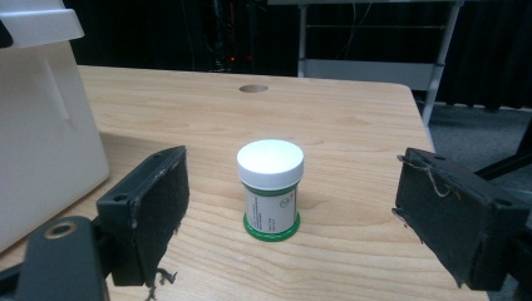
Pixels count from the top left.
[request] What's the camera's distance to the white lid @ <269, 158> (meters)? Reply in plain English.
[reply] The estimated depth of the white lid @ <269, 158> from the camera is 0.163 m.
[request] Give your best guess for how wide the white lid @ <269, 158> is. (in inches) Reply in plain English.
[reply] The white lid @ <269, 158> is roughly 1.5 in across.
